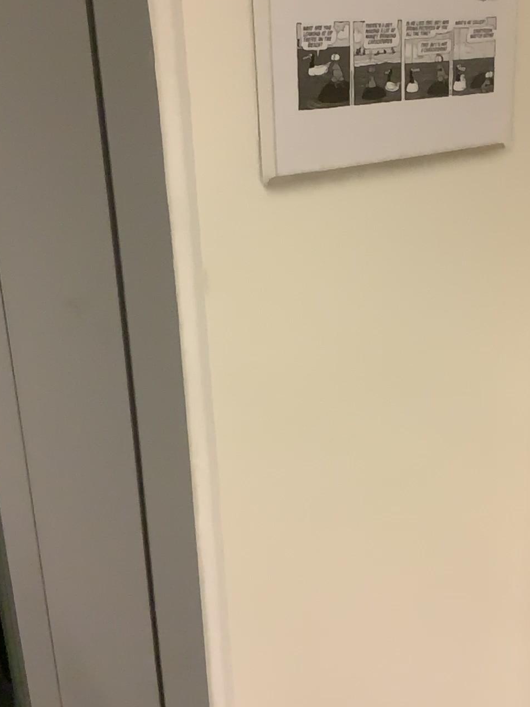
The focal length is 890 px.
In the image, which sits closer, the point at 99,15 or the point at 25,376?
the point at 99,15

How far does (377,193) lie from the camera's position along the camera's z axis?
2.06 ft

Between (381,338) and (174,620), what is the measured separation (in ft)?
0.85

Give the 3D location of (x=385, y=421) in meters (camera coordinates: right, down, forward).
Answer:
(0.09, 0.05, 0.69)

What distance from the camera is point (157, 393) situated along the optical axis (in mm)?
603

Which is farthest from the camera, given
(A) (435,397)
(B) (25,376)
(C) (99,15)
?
(A) (435,397)

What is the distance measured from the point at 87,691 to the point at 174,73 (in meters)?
0.43

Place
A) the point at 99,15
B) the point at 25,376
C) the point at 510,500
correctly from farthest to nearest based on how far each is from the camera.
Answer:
the point at 510,500 > the point at 25,376 > the point at 99,15

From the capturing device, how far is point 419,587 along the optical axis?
77cm

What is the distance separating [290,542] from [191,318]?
206 millimetres

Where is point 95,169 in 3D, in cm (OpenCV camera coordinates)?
(-10, -11, 54)

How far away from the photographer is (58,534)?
0.60 meters

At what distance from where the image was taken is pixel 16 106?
0.51 m

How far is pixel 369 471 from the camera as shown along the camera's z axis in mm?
701

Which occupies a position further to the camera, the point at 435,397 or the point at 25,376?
the point at 435,397

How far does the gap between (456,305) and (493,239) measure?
2.4 inches

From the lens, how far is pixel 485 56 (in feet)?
2.08

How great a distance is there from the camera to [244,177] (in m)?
0.57

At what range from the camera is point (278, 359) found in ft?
2.05

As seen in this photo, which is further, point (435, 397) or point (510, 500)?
point (510, 500)

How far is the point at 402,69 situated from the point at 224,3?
145 mm

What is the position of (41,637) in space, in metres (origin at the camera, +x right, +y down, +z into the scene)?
(-0.15, 0.19, 0.62)

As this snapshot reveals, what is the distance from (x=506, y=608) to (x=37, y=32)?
2.11 feet
